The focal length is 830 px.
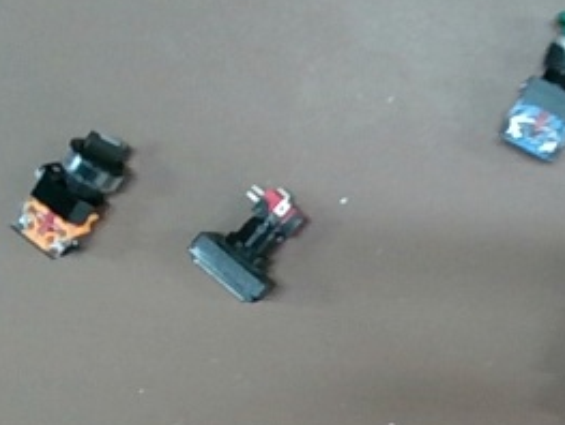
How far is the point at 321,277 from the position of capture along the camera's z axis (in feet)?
1.70

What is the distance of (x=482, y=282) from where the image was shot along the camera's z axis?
0.49 metres

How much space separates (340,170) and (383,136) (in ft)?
0.11

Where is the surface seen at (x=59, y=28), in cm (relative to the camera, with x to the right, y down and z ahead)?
(-12.8, -10.6, 54.2)

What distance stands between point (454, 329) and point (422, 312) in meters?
0.02

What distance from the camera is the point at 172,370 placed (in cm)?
54.7

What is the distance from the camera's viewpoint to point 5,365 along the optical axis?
1.881 feet

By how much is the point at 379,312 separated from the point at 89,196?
0.604ft

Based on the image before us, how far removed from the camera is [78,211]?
52.3 cm

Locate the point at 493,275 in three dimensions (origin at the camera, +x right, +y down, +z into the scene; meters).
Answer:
(0.127, 0.038, 0.493)

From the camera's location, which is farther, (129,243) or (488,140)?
(129,243)

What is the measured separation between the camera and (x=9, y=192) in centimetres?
56.0

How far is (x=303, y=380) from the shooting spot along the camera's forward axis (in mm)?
527

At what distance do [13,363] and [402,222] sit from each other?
27.0cm

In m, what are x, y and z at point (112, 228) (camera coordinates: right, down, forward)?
(-0.102, 0.012, 0.546)

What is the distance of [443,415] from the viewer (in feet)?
1.67

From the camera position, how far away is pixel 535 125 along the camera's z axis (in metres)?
0.46

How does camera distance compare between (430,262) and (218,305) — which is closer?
(430,262)

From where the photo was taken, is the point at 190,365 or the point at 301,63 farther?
the point at 190,365

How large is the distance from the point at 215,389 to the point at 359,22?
244 mm

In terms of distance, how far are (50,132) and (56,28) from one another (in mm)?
60
